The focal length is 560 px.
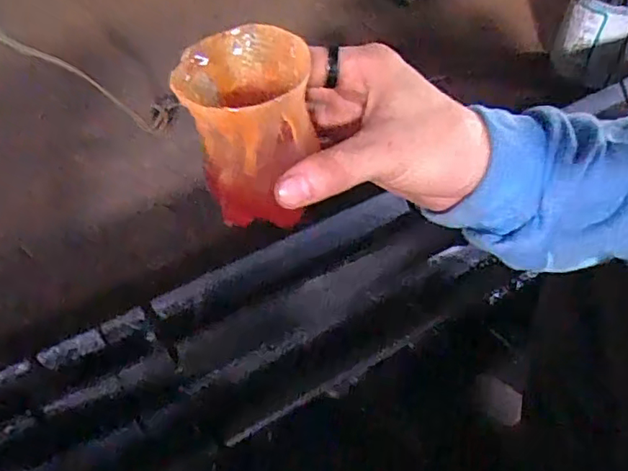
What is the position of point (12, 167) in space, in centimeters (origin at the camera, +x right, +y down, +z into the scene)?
(-52.6, -11.9, 98.5)

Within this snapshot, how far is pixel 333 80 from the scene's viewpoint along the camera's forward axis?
0.285 metres

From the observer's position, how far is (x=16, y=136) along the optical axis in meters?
0.980

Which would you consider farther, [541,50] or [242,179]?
[541,50]

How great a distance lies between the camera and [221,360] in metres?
0.488

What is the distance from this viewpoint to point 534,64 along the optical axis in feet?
3.990

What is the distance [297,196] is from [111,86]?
3.583 feet

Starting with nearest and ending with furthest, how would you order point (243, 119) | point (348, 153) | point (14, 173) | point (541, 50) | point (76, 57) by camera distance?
1. point (243, 119)
2. point (348, 153)
3. point (14, 173)
4. point (541, 50)
5. point (76, 57)

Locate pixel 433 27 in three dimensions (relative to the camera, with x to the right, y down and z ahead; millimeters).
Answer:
(303, -526, 1425)

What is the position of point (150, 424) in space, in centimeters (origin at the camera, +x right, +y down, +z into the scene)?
(-13.3, 15.3, 45.7)

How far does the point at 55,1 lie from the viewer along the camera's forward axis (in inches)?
55.69

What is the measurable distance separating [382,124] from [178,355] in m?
0.287

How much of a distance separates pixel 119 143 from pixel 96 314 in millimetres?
358

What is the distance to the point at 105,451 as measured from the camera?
0.447 meters

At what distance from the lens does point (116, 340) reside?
0.480 metres

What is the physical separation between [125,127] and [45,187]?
0.181m

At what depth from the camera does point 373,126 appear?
26.5 centimetres

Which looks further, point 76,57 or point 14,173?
point 76,57

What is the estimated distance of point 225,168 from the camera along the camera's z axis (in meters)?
0.255

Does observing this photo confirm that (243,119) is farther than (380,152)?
No

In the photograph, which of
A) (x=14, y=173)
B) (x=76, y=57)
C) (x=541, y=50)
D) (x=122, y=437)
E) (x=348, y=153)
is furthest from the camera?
(x=76, y=57)

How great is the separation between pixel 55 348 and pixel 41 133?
0.651 m

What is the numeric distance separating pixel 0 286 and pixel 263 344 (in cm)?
53.0
